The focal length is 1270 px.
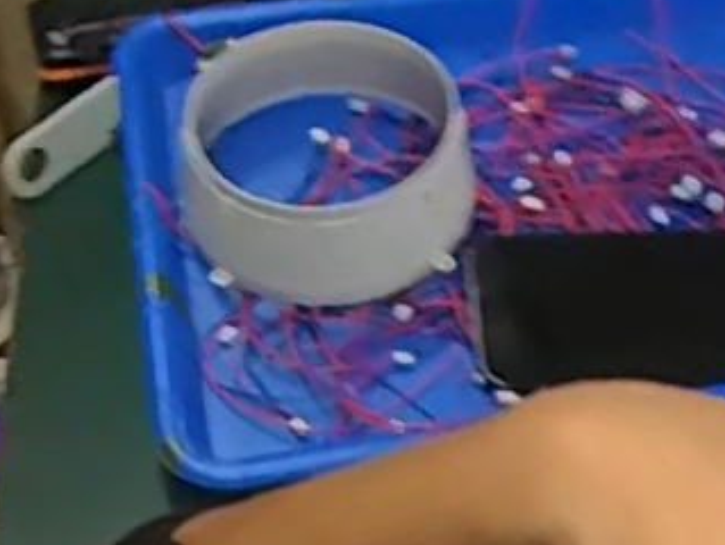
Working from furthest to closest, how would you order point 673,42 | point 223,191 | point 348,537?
1. point 673,42
2. point 223,191
3. point 348,537

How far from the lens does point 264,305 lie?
0.538m

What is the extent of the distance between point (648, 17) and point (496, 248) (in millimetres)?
158

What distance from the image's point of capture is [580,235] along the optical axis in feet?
1.808

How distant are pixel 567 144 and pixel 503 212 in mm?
59

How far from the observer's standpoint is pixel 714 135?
1.890 feet

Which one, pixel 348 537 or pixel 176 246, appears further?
pixel 176 246

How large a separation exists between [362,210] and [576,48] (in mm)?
192

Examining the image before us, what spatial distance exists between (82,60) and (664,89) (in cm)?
29.8

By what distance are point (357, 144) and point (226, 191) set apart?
0.334 feet

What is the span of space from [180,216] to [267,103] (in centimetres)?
9.0

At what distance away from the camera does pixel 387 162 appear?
0.575m

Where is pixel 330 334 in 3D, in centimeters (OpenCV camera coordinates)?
(-1.4, 2.7, 53.9)

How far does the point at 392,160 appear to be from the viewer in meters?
0.576

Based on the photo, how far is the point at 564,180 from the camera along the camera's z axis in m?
0.571

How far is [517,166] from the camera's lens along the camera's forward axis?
0.582 metres

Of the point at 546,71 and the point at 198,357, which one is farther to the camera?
the point at 546,71

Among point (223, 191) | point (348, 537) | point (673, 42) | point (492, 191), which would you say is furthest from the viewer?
point (673, 42)

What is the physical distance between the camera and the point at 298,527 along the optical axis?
0.266m

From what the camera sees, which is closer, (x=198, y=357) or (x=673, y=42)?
(x=198, y=357)

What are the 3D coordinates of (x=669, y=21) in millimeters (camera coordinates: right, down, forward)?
(149, -122, 624)

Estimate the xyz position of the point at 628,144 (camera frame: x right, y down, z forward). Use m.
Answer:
(0.121, -0.058, 0.579)

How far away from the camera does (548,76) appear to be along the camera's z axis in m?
0.605
